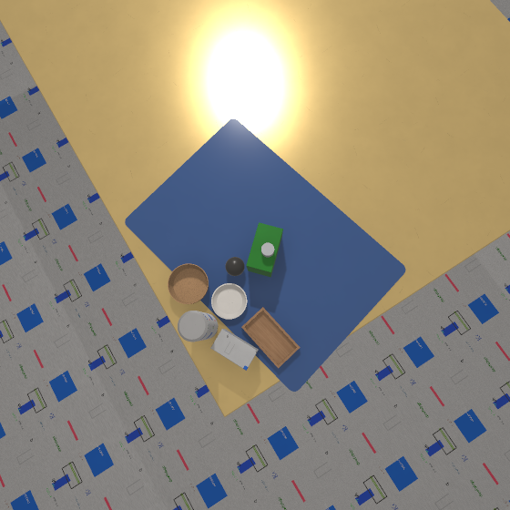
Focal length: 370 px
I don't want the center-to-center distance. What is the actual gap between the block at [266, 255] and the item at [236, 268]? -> approximately 0.007 metres
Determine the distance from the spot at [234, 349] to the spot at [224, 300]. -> approximately 0.110 metres
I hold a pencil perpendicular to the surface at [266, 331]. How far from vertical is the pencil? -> approximately 0°
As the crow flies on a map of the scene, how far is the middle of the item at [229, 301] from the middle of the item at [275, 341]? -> approximately 0.111 metres
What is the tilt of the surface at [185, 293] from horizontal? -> approximately 0°
